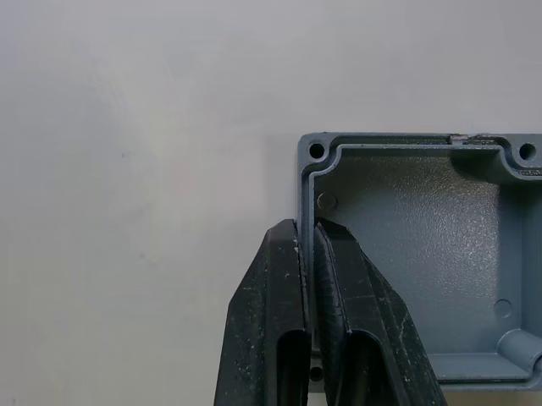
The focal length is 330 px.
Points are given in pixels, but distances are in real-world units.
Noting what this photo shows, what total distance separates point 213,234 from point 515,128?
99 mm

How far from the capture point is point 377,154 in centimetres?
9.0

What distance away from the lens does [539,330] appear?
3.64 inches

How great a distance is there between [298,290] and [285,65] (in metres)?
0.074

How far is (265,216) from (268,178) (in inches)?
0.48

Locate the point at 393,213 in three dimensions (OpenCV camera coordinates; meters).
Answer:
(0.037, 0.003, 0.099)

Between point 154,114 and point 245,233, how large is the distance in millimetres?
49

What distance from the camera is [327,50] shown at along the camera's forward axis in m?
0.106

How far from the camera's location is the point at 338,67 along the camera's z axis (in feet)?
0.349

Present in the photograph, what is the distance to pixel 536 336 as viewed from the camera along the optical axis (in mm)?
93

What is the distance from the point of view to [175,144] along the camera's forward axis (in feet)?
0.356

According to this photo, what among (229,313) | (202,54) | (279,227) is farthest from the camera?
(202,54)

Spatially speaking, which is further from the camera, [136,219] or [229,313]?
[136,219]

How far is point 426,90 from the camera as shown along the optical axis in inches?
4.12

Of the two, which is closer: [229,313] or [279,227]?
[229,313]

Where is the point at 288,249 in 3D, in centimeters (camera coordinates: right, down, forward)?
(0.4, 1.1, 7.5)

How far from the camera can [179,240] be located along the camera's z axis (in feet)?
0.357

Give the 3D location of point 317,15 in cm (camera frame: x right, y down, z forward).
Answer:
(1.5, -5.9, 10.4)

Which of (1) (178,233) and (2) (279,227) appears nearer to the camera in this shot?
(2) (279,227)

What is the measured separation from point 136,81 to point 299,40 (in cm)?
5.5

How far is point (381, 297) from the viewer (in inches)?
2.57

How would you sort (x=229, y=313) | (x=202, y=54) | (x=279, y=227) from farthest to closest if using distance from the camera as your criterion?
(x=202, y=54), (x=279, y=227), (x=229, y=313)

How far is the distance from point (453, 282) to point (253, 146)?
75mm
